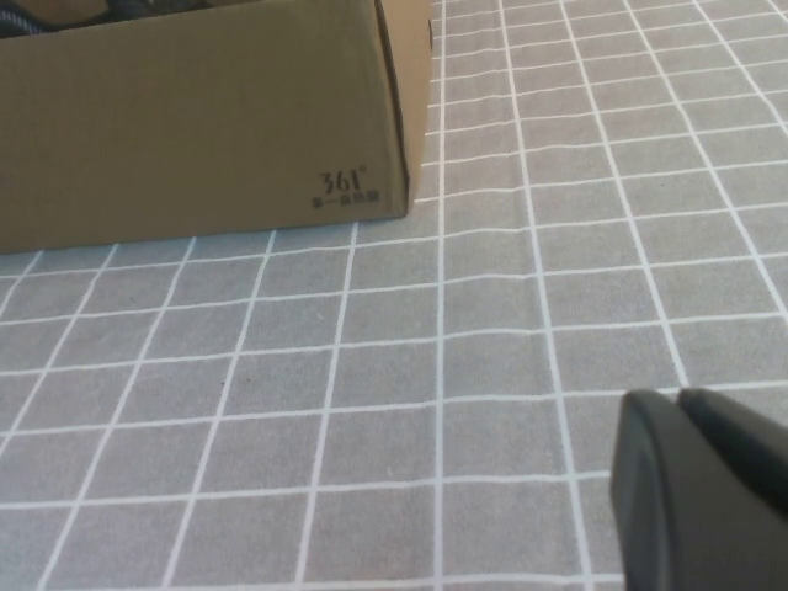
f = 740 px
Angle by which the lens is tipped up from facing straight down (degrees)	51
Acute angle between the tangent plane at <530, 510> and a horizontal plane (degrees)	0
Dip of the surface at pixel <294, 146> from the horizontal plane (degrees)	87
